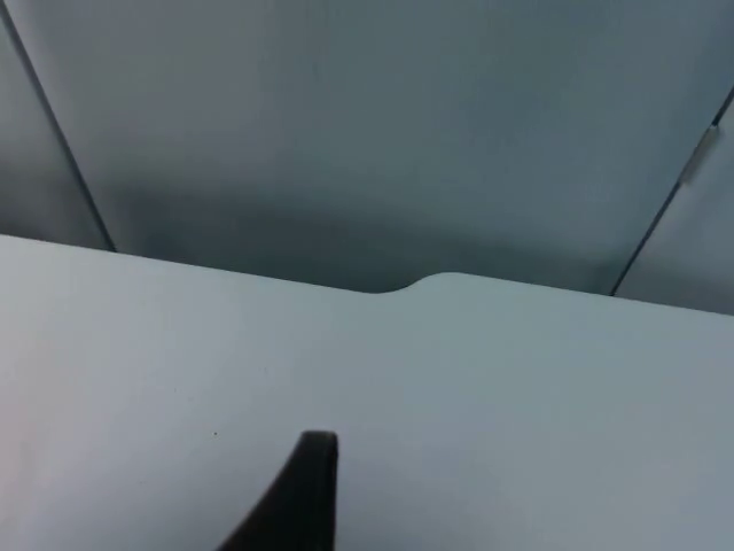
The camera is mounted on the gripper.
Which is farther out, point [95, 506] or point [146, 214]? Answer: point [146, 214]
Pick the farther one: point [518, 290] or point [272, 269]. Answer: point [272, 269]
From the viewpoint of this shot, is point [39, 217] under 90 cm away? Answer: yes
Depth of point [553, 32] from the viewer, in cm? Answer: 35.7 cm
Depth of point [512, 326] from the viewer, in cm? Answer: 46.7 cm
